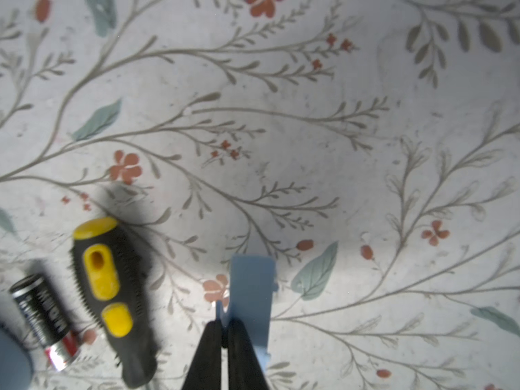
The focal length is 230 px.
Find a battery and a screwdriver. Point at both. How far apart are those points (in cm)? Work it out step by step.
Battery: pixel (45, 317), depth ~ 11.8 cm
Screwdriver: pixel (111, 292), depth ~ 9.8 cm
Offset in the image plane ~ 4.8 cm
Depth offset = 11.8 - 9.8 = 2.0 cm
Distance = sqrt(offset in the image plane**2 + depth offset**2) = sqrt(4.8**2 + 2.0**2) = 5.2 cm
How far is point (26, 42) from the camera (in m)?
0.101
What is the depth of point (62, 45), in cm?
10.1
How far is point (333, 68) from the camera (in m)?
0.100
